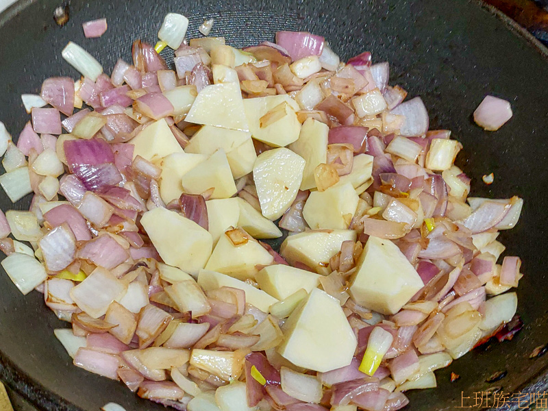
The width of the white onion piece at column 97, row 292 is 0.022 m.
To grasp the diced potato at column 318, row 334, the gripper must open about 0.036 m.
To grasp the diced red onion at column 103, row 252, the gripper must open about 0.015 m.
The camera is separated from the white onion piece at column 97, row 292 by 0.263 m.
